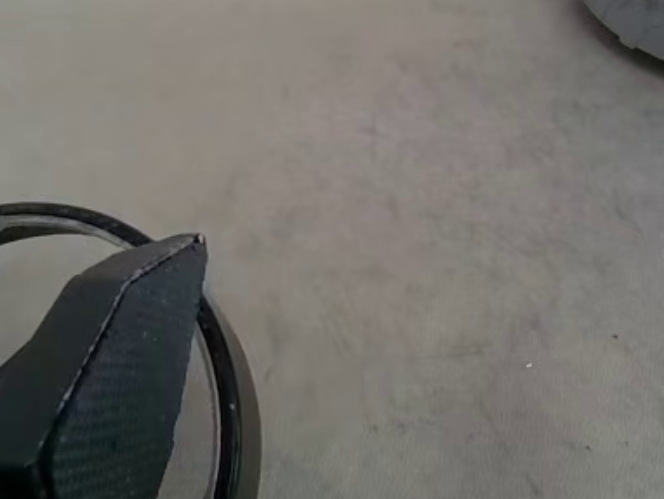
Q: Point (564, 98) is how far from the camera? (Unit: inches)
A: 6.0 inches.
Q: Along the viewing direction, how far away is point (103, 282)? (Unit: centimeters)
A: 7.5 centimeters.
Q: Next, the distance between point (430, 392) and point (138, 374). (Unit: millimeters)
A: 53 millimeters.
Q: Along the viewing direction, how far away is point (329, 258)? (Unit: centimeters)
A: 12.7 centimeters.
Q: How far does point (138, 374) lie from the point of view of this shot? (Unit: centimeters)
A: 7.4 centimeters.
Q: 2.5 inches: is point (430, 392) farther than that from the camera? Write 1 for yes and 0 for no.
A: 1
